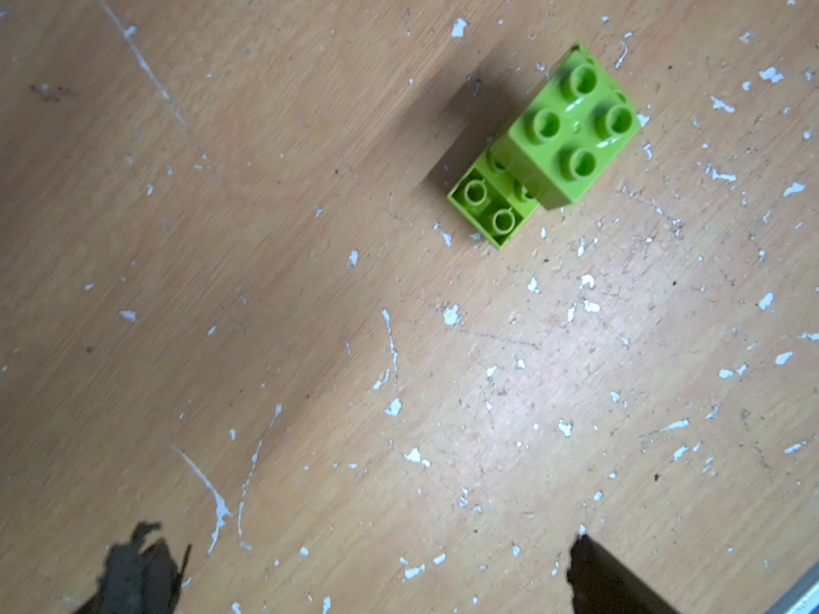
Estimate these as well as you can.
Tell me: which way should the gripper move sideways to avoid the lime green lego brick at [489, 198], left or right? Answer: left
Is it necessary for the lime green studded plastic brick at [577, 125] to move right to become aligned with the motionless gripper? Reply YES or NO. Answer: NO
